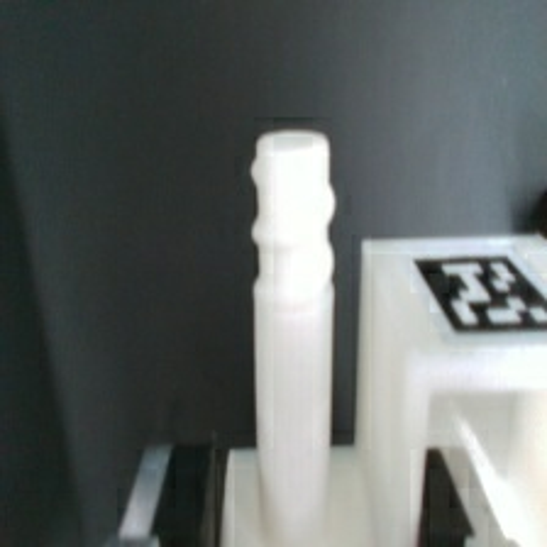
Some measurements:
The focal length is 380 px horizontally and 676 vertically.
Looking through the camera, point (111, 457) is about 0.16 m away.
Point (135, 225) is at a depth of 0.17 m.
Measured from the camera, point (169, 355) is 0.16 m away.
As far as I can tell, point (142, 220) is 0.17 m from the camera.
The distance from the camera to point (91, 294) is 0.16 m.
The z-distance from the camera to point (54, 101) is 0.17 m.
The scene depth at point (255, 74) is 0.17 m.
